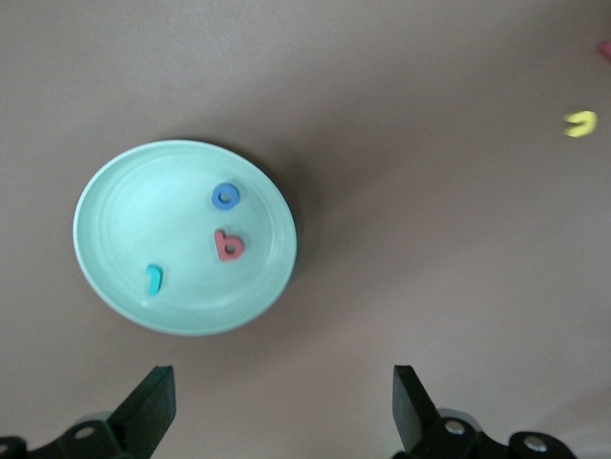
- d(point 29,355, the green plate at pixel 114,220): 190 mm
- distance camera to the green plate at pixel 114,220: 340 mm
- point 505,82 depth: 349 mm
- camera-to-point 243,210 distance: 355 mm
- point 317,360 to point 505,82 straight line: 362 mm
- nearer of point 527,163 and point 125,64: point 125,64
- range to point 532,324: 482 mm
